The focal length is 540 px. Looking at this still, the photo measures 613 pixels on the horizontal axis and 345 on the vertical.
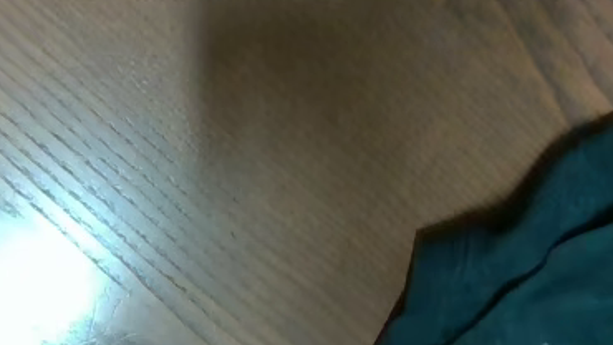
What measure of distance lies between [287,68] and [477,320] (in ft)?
0.484

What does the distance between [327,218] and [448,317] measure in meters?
0.076

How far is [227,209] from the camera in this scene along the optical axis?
0.756 feet

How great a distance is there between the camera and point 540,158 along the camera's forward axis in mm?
257

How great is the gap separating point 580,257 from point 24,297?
25.5cm

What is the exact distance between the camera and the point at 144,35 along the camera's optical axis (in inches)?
8.39

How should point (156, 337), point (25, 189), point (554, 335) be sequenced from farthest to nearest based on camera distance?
1. point (554, 335)
2. point (156, 337)
3. point (25, 189)

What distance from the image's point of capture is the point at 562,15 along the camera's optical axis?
0.248 meters

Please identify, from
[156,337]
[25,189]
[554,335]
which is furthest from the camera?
[554,335]

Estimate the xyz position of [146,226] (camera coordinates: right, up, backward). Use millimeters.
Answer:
(-69, -23, -224)

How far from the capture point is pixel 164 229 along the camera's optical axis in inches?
8.89

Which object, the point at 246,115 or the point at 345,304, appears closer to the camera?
the point at 246,115

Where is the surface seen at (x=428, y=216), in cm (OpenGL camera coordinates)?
(5.4, -2.0, -25.0)

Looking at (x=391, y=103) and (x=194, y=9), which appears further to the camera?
(x=391, y=103)

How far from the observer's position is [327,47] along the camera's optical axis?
0.752 ft

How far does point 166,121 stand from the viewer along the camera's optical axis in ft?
0.721

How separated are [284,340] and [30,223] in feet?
0.404

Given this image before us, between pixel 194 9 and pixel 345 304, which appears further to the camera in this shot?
pixel 345 304

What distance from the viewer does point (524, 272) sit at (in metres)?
0.262

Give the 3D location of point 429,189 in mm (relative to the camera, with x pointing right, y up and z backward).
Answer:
(54, -8, -248)

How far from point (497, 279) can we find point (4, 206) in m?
0.222

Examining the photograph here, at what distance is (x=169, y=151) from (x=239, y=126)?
1.22 inches

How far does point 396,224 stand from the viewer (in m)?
0.247
